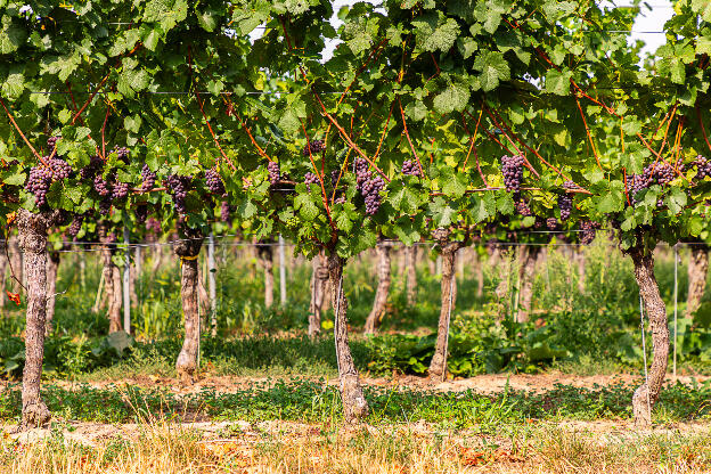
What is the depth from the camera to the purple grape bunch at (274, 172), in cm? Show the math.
Opposite edges: (272, 161), (275, 185)
True size across the view ≈ 15.7 cm
Size in pixels = √((275 - 272)² + (185 - 161)²) = 24 px
Focal length ≈ 1400 px
Depth = focal length · true size / size in pixels = 1400 · 15.7 / 24 = 915.8 cm
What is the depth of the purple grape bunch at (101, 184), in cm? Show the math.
Opposite edges: (97, 175), (104, 197)
True size across the view ≈ 15.5 cm
Size in pixels = √((104 - 97)² + (197 - 175)²) = 23 px
Depth = focal length · true size / size in pixels = 1400 · 15.5 / 23 = 943.5 cm
